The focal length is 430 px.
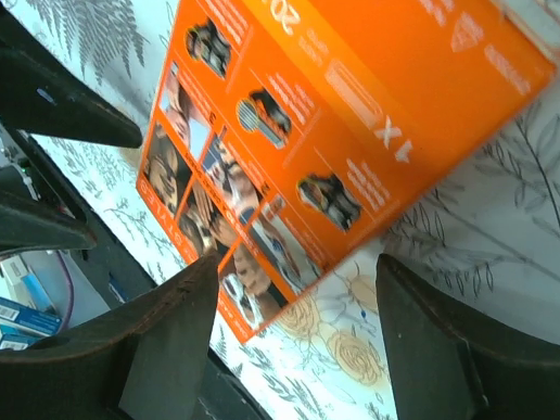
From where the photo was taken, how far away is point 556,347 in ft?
0.230

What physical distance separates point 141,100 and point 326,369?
0.563 feet

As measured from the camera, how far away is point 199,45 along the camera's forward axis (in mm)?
139

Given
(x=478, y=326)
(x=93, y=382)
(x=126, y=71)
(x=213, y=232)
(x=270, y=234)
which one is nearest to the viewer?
(x=93, y=382)

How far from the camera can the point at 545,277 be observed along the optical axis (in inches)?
4.31

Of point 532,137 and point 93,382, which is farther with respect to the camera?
point 532,137

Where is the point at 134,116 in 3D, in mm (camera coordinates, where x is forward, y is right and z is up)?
(251, -84, 54)

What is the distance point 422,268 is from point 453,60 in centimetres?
7.4

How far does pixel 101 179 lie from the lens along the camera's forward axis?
0.332 metres

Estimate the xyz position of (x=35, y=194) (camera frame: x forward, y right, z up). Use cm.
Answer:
(45.6, -25.6, 1.6)

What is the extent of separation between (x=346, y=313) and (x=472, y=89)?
0.115 metres

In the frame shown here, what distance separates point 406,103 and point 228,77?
2.45 inches

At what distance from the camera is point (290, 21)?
108 millimetres

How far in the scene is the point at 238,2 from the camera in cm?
11.9

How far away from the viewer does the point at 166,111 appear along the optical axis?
171 mm

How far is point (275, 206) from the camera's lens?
0.465 feet

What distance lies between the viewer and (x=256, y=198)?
0.484 feet

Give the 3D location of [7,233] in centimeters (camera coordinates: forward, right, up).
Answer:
(18.2, -11.4, -1.0)

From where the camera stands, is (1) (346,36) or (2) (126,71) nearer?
(1) (346,36)

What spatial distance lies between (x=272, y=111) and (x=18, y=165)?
1.412 ft

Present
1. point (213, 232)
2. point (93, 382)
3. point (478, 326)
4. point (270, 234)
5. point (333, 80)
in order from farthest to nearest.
point (213, 232), point (270, 234), point (333, 80), point (478, 326), point (93, 382)

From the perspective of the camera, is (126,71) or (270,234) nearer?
(270,234)

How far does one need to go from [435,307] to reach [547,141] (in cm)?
4.8
